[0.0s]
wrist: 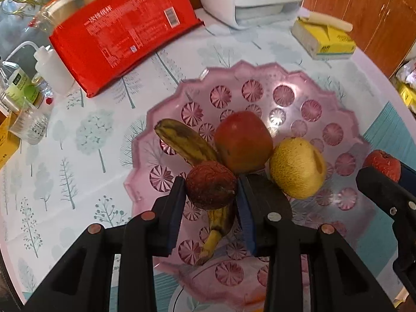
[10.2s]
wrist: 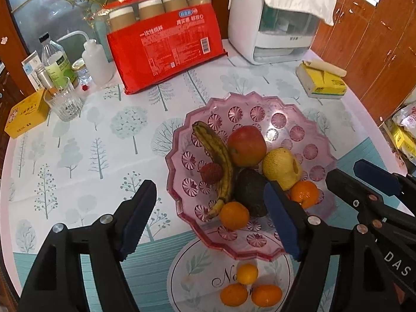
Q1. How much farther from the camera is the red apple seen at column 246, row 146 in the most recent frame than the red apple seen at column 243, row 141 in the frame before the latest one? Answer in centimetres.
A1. 9.6cm.

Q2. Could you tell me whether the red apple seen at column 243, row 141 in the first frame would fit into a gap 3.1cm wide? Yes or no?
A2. No.

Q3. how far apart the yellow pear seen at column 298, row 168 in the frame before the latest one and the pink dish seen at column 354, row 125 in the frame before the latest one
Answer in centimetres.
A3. 10.9cm.

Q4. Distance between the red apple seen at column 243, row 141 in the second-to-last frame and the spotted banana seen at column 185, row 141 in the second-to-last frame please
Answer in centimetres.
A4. 5.7cm.

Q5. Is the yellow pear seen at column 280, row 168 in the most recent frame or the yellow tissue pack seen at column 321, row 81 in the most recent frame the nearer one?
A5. The yellow pear.

